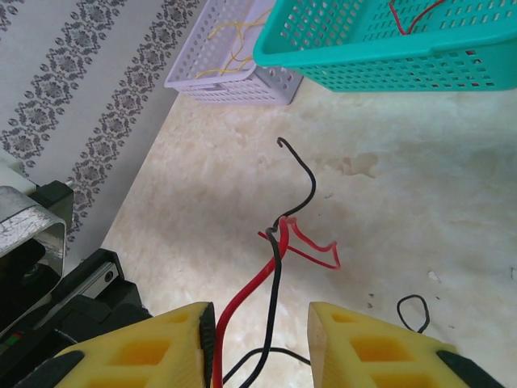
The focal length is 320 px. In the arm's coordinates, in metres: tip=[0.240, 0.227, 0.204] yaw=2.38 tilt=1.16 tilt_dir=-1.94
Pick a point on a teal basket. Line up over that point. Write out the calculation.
Teal basket: pixel (465, 32)
Spot straight below the gripper: (442, 360)
Error right in the image ≈ 0.088 m
Error up in the image ≈ 0.160 m
Image right, in the arm's axes = (cos(yaw), sin(yaw)) = (cos(2.38), sin(2.38)) = (-0.724, 0.690)
Image up, in the arm's axes = (-sin(yaw), cos(yaw)) = (-0.690, -0.724)
Move = error right * image right + error up * image up = 0.088 * (-0.724, 0.690) + 0.160 * (-0.690, -0.724) = (-0.174, -0.055) m
New position = tip + move = (0.240, 0.227) + (-0.174, -0.055) = (0.066, 0.172) m
Distance to move = sqrt((-0.174)^2 + (-0.055)^2) = 0.182 m
Lined up before moving (within 0.02 m)? 0.182 >= 0.02, so no
